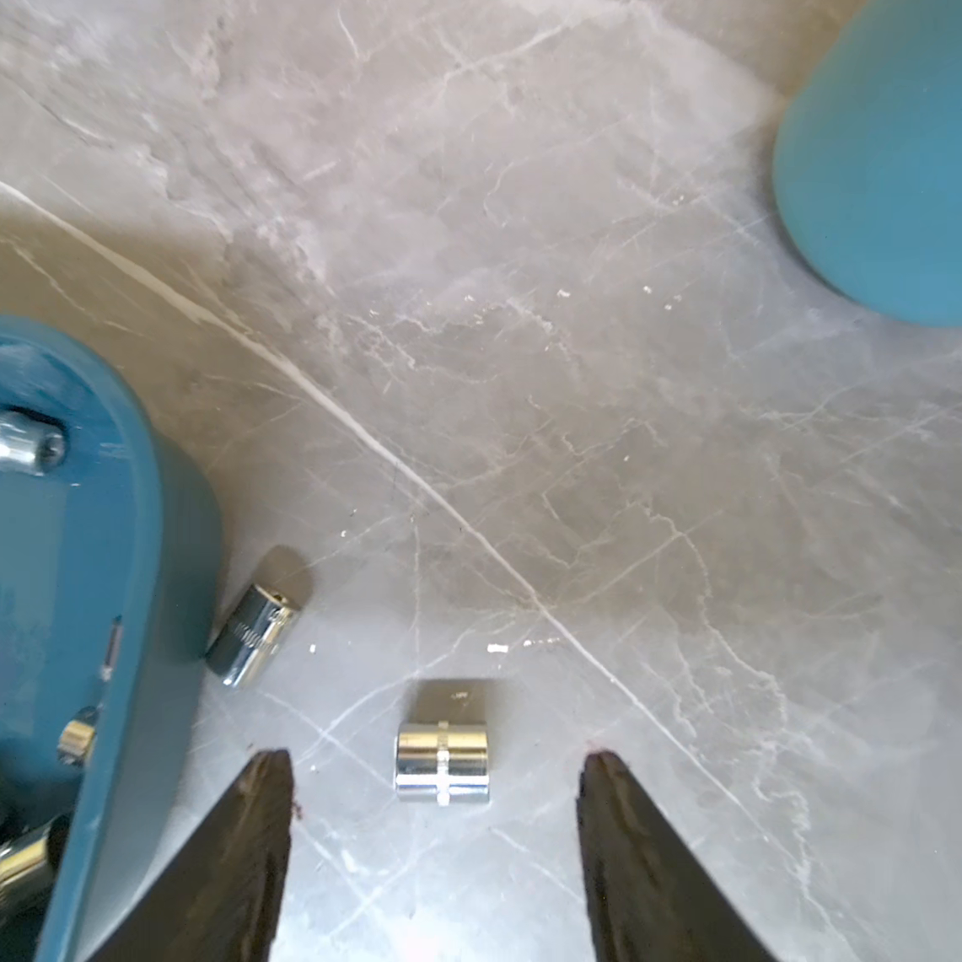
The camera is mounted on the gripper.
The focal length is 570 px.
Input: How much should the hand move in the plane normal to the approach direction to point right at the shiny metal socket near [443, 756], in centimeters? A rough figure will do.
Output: right 1; down 5
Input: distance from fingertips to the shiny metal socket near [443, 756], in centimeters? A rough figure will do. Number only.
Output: 7
